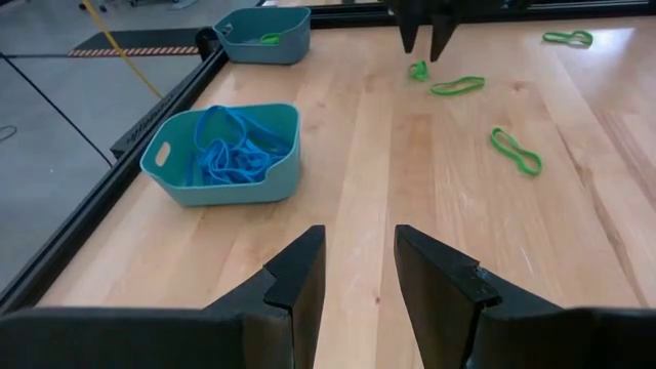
Measured sideways from the fingers, the position of the corner teal basket near (x=277, y=116) is 7.1cm to the left.
Depth-wise, along the approach, the corner teal basket near (x=277, y=116) lies in front of the fingers by 28.1cm.
